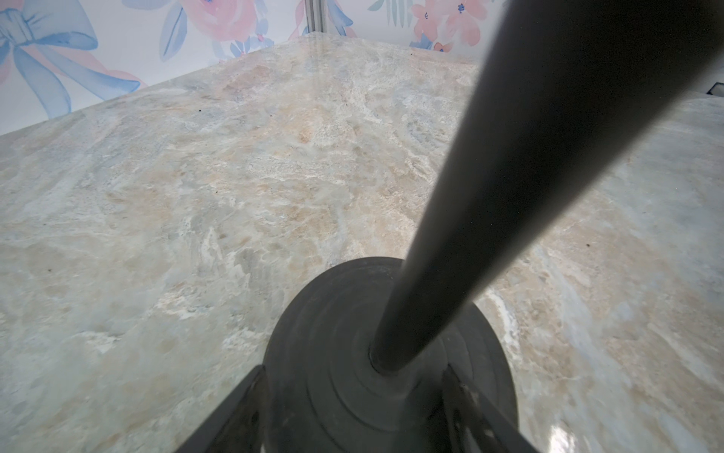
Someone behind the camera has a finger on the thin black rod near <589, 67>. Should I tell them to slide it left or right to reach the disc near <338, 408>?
left
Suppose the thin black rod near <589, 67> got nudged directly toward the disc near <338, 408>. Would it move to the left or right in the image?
left
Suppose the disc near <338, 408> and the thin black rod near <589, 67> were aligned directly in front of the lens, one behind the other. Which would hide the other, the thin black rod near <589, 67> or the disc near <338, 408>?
the thin black rod
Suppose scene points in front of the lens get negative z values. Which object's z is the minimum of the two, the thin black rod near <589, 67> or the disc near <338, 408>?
the disc
